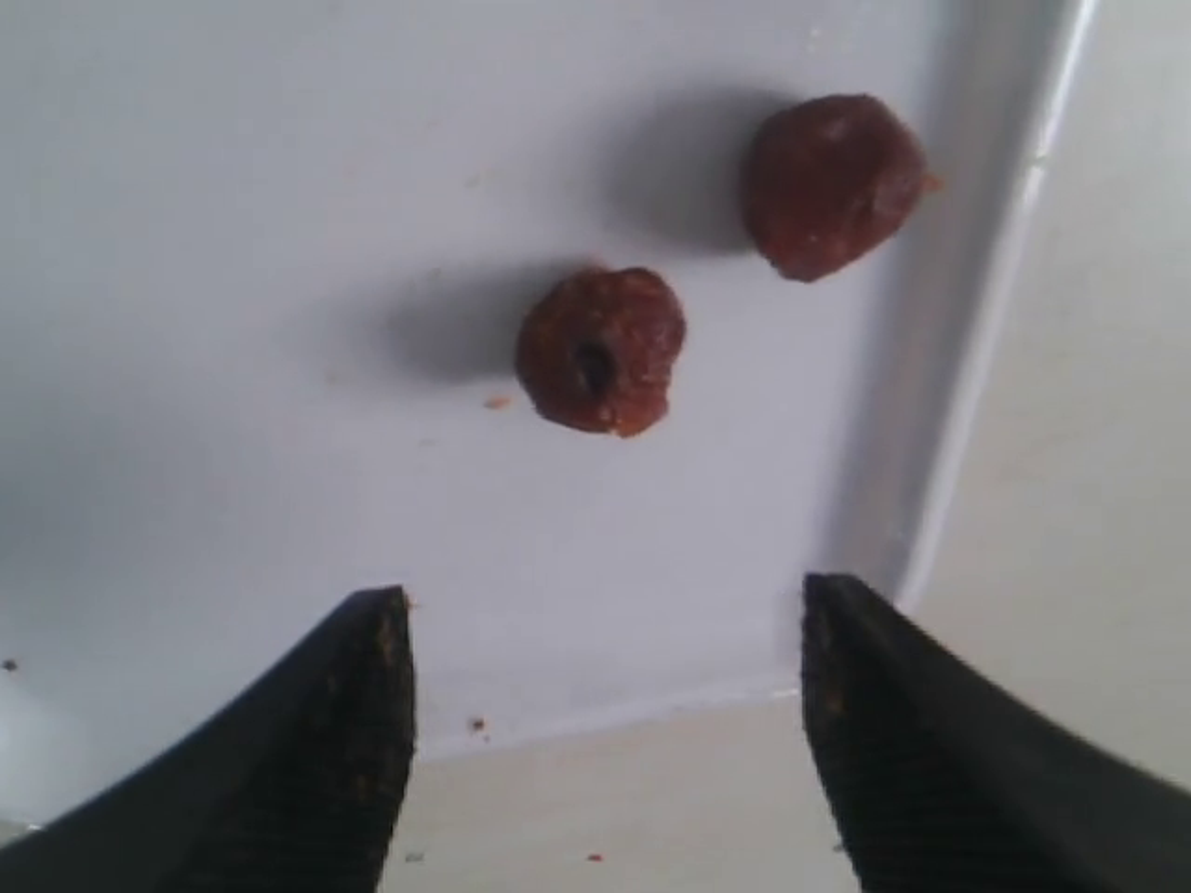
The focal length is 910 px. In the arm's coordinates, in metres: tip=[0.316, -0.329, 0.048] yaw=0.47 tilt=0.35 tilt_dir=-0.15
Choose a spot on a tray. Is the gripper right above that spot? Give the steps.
Tray: at (287, 222)
Spot straight below the gripper: (516, 430)
Error right in the image ~ -0.032 m
Error up in the image ~ 0.041 m
Image right, in the arm's axes = (cos(yaw), sin(yaw)) = (cos(0.47), sin(0.47)) = (0.892, 0.453)
Image up, in the arm's axes = (-sin(yaw), cos(yaw)) = (-0.453, 0.892)
Move = error right * image right + error up * image up = -0.032 * (0.892, 0.453) + 0.041 * (-0.453, 0.892) = (-0.047, 0.022) m
Goal = tip + move = (0.316, -0.329) + (-0.047, 0.022) = (0.269, -0.307) m
Length of the move = sqrt((-0.047)**2 + 0.022**2) = 0.052 m
Lined up (within 0.02 m)? 0.052 >= 0.02, so no
